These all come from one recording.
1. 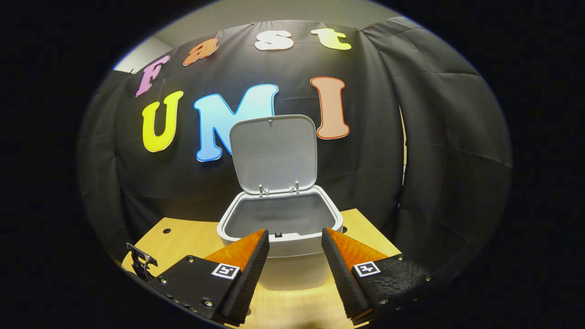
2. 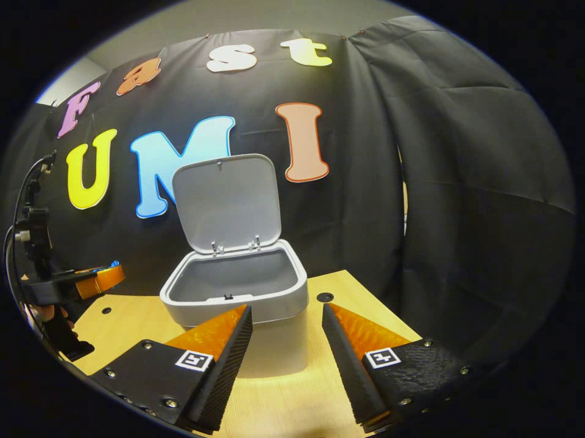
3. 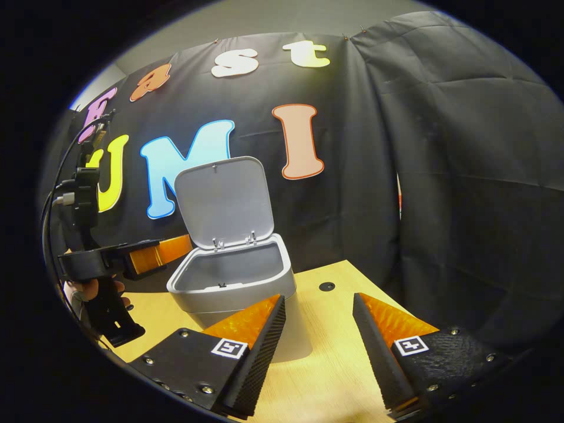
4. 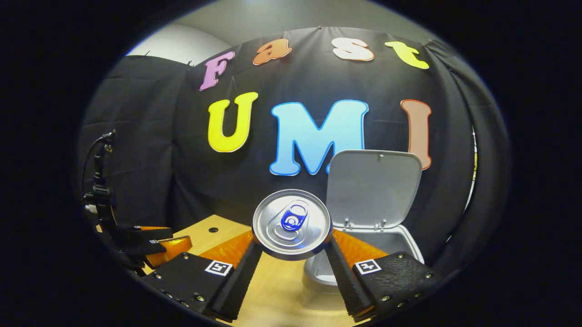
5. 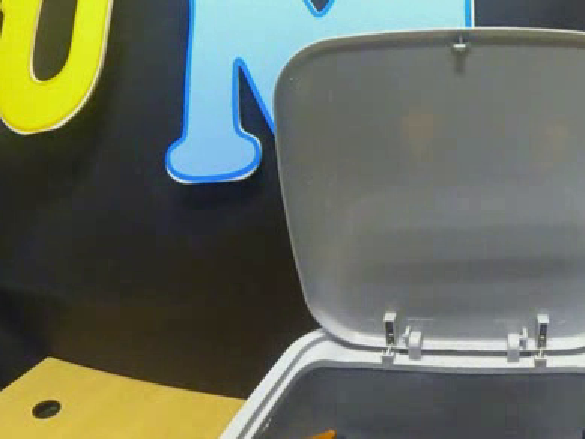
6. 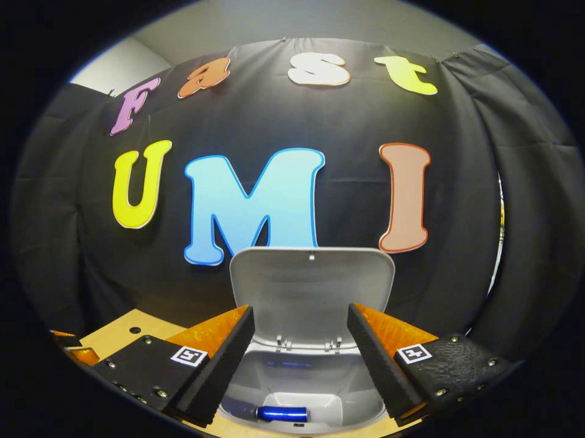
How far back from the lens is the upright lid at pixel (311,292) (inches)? ~7.6 in.
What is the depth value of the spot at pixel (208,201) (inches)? ~17.0 in.
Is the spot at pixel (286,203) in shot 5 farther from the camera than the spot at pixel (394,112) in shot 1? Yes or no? No.
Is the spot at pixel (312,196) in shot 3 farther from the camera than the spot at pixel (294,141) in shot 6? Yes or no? Yes.
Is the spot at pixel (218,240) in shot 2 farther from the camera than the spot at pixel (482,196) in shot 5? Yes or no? Yes.
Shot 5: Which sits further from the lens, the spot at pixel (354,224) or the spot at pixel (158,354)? The spot at pixel (158,354).
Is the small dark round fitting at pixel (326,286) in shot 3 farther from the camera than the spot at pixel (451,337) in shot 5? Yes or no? Yes.
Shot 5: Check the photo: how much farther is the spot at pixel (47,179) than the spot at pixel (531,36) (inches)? ~17.6 in.
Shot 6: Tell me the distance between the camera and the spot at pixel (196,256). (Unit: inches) ~17.2 in.
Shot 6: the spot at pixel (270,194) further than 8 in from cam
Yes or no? Yes.
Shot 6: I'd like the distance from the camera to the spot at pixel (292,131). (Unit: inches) ~16.5 in.
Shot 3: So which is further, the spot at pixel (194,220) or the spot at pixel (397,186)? The spot at pixel (397,186).
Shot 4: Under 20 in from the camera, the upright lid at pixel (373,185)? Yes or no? Yes.
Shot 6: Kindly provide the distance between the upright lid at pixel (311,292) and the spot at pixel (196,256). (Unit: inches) ~14.1 in.
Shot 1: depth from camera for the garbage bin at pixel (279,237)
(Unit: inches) ~7.0 in.
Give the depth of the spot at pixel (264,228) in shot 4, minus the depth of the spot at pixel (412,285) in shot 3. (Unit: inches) -15.9 in.
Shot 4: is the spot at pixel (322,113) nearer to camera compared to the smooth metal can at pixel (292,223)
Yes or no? No.
